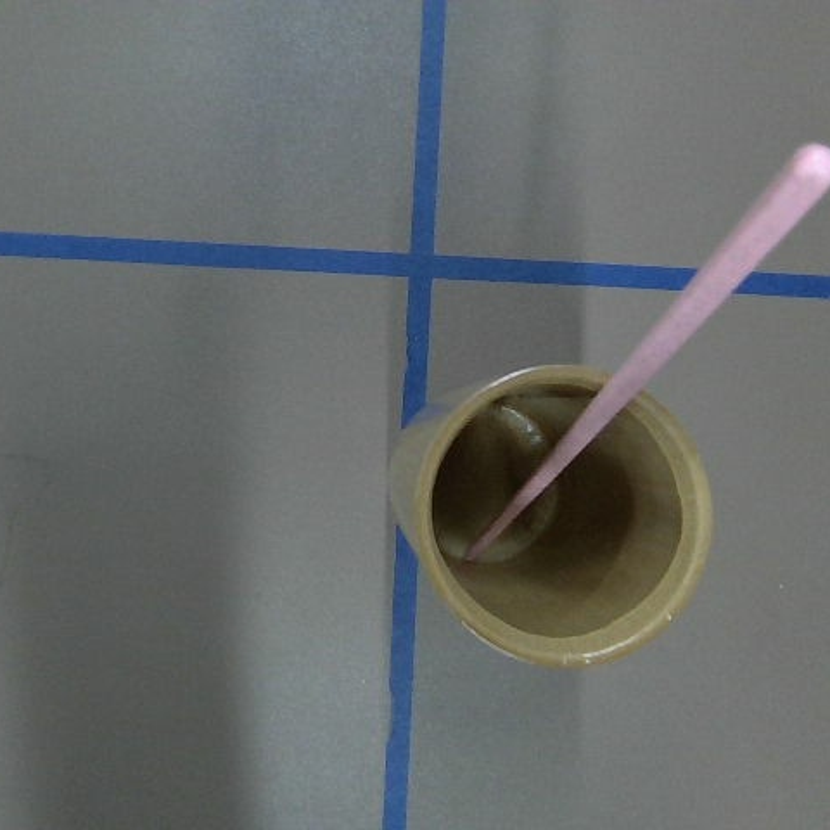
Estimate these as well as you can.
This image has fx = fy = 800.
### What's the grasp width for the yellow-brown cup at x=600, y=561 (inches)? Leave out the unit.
3.2

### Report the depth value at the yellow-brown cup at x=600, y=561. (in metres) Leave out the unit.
0.270

